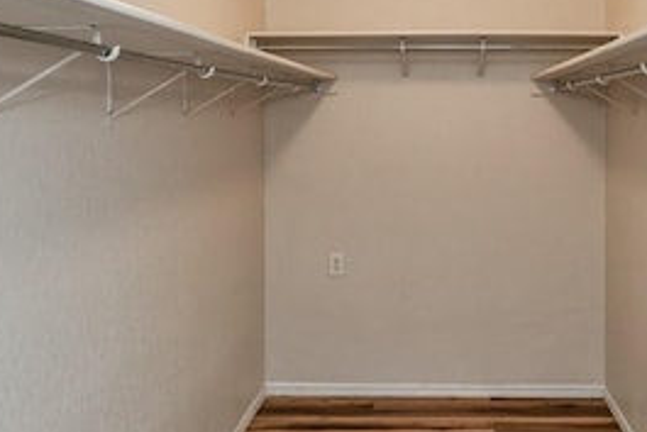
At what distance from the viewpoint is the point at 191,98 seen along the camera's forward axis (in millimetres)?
2987

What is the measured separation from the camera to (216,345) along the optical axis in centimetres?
343

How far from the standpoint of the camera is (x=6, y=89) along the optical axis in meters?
1.73

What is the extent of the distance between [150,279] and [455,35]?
178 cm

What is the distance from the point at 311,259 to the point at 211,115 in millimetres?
1270

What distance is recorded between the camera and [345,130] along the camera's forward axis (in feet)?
13.7

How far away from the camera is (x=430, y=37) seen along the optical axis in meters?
3.69

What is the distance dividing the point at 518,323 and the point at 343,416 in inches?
40.1

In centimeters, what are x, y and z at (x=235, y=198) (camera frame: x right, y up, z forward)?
(-38, 9, 369)

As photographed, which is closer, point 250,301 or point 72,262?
point 72,262

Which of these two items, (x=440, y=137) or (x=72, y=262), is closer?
(x=72, y=262)

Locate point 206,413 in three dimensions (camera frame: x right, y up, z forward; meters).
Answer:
(-0.44, -0.76, 3.29)

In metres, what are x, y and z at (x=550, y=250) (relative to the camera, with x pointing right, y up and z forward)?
(1.19, -0.18, 4.11)

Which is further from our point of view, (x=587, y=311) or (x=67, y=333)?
(x=587, y=311)

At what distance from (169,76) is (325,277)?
72.4 inches

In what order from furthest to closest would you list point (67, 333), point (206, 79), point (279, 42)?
point (279, 42) → point (206, 79) → point (67, 333)

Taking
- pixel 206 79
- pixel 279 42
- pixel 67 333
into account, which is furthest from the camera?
pixel 279 42

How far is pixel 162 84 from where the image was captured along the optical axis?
8.11 ft

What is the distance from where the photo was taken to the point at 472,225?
13.7 feet

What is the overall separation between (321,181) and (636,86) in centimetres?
170

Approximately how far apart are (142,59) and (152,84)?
0.83 feet

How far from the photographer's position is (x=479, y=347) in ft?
13.9

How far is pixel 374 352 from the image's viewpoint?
4312mm
